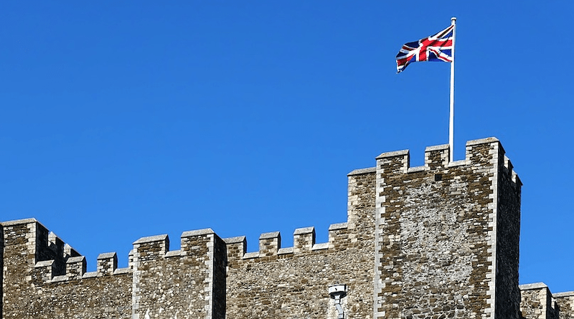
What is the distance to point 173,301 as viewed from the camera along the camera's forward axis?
74375mm

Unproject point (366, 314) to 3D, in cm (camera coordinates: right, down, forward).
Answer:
(296, 579, 7212)

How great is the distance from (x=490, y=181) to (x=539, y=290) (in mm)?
6241

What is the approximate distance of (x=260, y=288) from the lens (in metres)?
74.2

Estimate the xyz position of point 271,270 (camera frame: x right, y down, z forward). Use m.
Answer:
(-0.59, 4.29, 74.44)

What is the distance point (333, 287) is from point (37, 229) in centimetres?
1343

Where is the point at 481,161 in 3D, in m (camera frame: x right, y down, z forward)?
(7.23, 0.08, 71.88)

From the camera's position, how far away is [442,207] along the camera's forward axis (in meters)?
71.7

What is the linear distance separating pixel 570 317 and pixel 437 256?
29.6 feet

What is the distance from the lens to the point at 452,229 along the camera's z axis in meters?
71.2

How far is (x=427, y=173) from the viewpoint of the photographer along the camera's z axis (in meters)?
72.6

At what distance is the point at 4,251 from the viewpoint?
7856 cm

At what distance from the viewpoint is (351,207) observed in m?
74.2

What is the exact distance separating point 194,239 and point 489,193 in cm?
1197

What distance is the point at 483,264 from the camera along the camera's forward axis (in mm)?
70250

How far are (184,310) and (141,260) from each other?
3.07 meters

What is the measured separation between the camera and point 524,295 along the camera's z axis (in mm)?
75312

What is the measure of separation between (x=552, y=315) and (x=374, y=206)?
8531 mm
